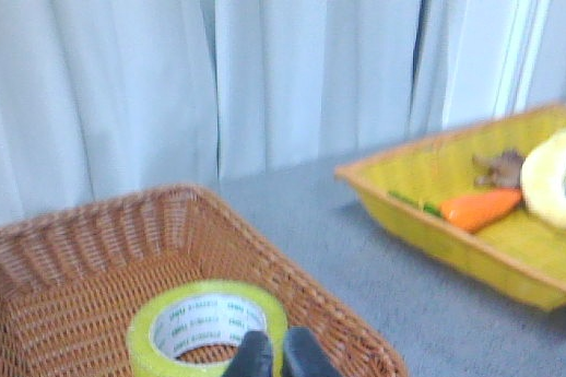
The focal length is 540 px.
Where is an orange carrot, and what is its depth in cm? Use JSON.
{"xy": [469, 212], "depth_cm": 56.5}
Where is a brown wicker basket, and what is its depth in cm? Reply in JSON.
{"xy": [47, 290], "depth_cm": 49.6}
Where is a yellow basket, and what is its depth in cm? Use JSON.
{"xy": [425, 169], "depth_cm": 65.6}
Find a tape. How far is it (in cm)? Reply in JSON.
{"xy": [198, 314], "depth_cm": 40.9}
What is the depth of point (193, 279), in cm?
51.1
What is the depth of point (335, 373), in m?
0.092
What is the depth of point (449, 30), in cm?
83.3
